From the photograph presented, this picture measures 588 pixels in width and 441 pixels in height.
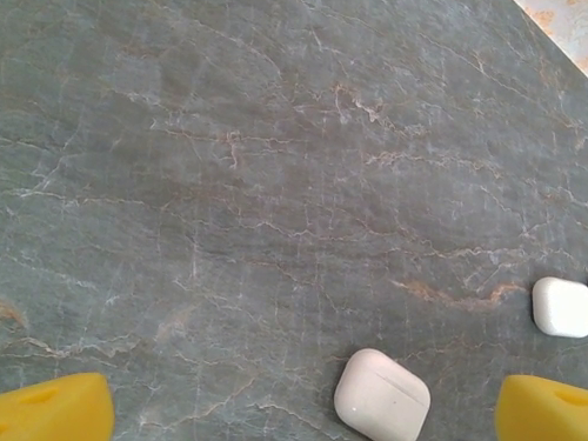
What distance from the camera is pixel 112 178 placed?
0.766 ft

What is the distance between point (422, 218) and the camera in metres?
0.325

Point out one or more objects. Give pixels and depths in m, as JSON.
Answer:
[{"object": "closed white case", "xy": [382, 398], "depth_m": 0.257}]

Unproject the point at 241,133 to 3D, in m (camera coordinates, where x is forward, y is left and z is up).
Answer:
(0.272, 0.031, 0.051)

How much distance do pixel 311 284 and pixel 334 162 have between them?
81 millimetres

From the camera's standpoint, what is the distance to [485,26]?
15.98 inches

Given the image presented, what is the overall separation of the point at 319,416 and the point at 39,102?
0.723ft

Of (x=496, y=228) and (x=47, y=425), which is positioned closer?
(x=47, y=425)

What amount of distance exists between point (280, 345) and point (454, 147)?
207 mm

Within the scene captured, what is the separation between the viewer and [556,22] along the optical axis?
1.518ft

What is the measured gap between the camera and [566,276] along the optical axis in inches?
15.35

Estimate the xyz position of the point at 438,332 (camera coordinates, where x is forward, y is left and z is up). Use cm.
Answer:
(31.2, -9.8, -7.6)

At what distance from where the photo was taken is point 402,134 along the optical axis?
333 millimetres

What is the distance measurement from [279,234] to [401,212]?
9.6cm

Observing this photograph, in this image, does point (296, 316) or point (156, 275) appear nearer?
point (156, 275)

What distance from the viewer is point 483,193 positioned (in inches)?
14.21

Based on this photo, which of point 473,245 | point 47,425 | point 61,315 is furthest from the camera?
point 473,245

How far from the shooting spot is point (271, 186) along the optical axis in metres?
0.274
